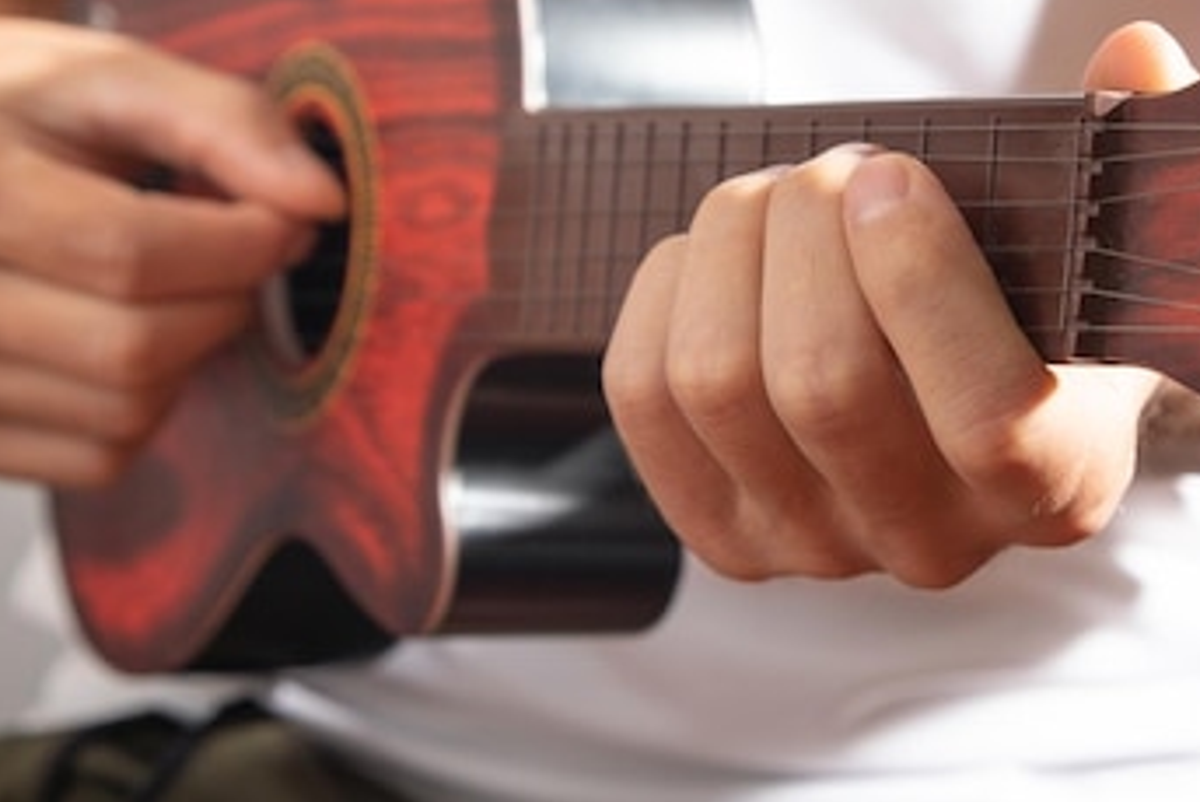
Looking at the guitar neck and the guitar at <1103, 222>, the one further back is the guitar neck.
